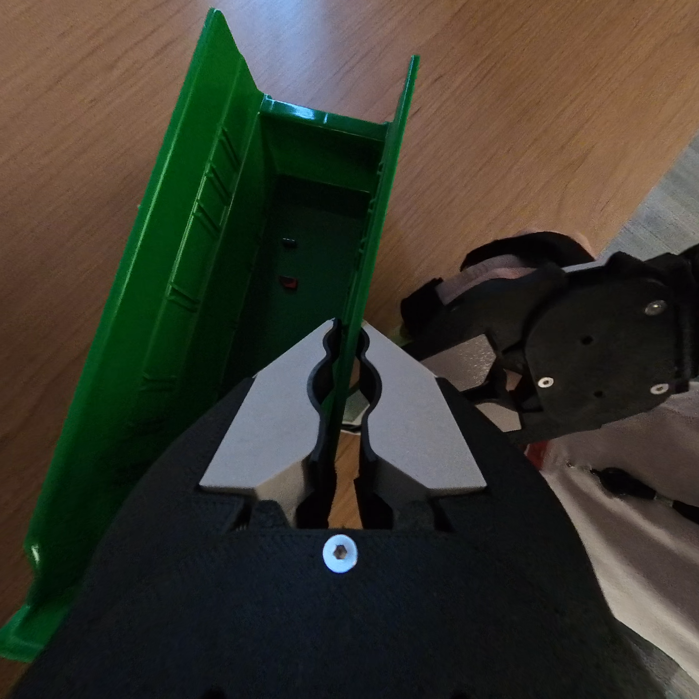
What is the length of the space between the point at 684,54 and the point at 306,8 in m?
0.35

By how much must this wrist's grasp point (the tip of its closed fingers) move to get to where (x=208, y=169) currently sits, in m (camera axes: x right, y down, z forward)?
(-0.074, -0.081, 0.003)

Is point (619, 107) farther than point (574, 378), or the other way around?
point (619, 107)

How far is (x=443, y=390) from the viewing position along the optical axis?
91mm

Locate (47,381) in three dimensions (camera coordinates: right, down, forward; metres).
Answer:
(-0.218, 0.023, 0.212)

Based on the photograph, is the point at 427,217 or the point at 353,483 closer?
the point at 353,483

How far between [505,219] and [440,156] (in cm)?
7.6

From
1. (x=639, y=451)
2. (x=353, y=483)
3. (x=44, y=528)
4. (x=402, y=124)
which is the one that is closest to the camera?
(x=44, y=528)

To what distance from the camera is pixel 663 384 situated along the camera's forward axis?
0.385ft

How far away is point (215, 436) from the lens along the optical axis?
3.01 inches

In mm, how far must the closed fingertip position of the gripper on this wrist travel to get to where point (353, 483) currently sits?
124

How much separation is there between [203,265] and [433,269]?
0.544 feet

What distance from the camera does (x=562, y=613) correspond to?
0.143 ft

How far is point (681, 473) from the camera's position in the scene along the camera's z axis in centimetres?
31.0

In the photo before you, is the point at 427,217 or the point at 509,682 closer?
the point at 509,682

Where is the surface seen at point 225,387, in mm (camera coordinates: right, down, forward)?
(-89, 27, 212)

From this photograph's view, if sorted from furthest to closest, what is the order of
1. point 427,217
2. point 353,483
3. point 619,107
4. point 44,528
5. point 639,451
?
point 639,451
point 619,107
point 427,217
point 353,483
point 44,528

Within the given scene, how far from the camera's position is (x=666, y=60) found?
0.27 m

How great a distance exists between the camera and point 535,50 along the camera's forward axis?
266 millimetres

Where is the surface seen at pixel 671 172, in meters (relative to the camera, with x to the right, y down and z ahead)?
(1.746, -0.962, 1.592)

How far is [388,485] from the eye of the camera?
2.75 inches

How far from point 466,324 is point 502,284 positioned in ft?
0.07

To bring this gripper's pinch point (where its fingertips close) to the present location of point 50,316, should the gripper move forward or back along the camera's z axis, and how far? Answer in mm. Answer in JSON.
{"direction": "forward", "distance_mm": 65}

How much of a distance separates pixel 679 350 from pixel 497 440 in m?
0.09

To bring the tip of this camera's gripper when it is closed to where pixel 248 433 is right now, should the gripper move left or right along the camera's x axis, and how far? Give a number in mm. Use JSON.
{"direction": "left", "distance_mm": 26}

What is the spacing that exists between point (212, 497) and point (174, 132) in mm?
155

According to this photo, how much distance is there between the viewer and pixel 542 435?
0.15 meters
